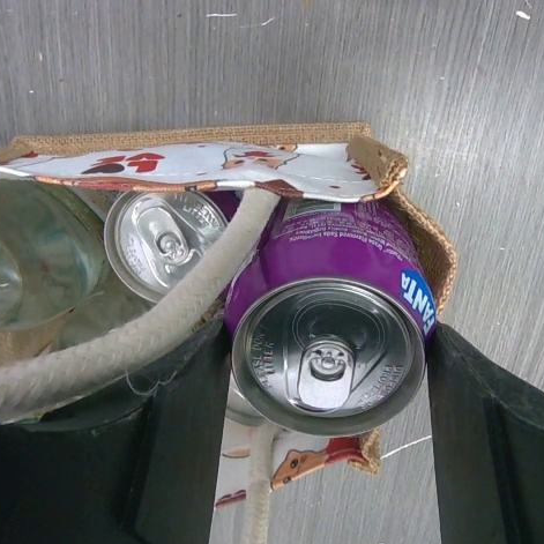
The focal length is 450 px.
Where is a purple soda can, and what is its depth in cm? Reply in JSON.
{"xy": [329, 317], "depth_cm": 12.3}
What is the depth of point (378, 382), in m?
0.13
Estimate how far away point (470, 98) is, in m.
0.27
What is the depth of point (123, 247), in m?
0.19
